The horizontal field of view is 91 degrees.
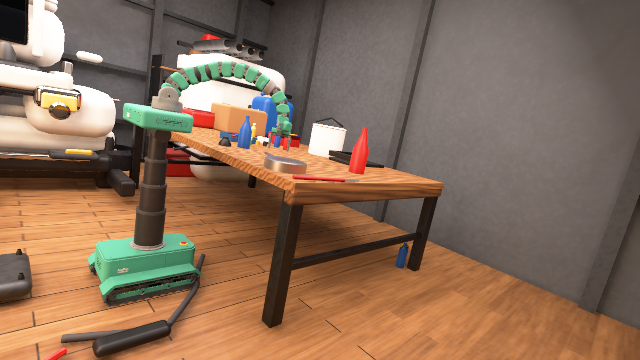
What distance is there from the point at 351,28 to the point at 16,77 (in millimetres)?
4002

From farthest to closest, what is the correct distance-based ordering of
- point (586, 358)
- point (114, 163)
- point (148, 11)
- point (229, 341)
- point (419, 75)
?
point (148, 11), point (419, 75), point (114, 163), point (586, 358), point (229, 341)

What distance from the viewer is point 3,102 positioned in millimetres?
3101

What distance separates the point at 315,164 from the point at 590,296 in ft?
8.807

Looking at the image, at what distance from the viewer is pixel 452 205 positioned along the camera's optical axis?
3.738 meters

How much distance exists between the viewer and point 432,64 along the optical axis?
3.929 m

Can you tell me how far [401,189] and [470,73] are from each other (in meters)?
2.110

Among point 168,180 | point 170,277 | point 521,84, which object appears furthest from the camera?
point 168,180

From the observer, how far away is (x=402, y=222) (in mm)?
4201

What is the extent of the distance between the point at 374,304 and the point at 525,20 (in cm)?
318.1

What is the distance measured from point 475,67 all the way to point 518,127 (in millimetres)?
837

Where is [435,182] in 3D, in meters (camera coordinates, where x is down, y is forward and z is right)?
(0.022, 2.775, 1.007)

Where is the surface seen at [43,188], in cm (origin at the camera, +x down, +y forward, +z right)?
(8.6, 322.0, -279.6)

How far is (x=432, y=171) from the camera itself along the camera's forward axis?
3.916 meters

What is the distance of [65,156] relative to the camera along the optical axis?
3.060 m

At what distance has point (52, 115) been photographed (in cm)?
289.1

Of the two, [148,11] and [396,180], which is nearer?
[396,180]

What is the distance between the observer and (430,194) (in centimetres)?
270.1

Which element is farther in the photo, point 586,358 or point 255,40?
point 255,40

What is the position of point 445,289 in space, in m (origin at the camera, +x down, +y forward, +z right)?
(0.926, 2.693, 1.061)

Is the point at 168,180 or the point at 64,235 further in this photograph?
the point at 168,180

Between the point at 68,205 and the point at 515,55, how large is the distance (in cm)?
460.5

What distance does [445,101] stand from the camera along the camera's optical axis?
3.809 meters
